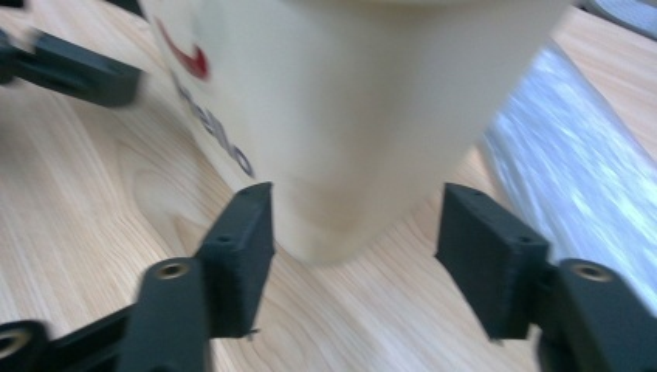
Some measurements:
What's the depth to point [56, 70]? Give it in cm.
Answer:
Point [56, 70] sits about 15.2 cm away.
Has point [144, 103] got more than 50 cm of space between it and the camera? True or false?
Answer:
false
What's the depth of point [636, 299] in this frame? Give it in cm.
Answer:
Estimated at 5.6 cm.
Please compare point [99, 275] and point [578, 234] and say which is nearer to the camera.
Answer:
Point [99, 275] is the nearer one.
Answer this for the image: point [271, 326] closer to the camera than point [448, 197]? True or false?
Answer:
false
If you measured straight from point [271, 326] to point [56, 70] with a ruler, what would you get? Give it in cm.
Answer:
Best guess: 15.2 cm.
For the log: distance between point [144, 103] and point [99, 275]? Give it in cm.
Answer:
Roughly 12.4 cm in a straight line.
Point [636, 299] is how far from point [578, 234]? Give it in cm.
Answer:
I'd say 16.0 cm.
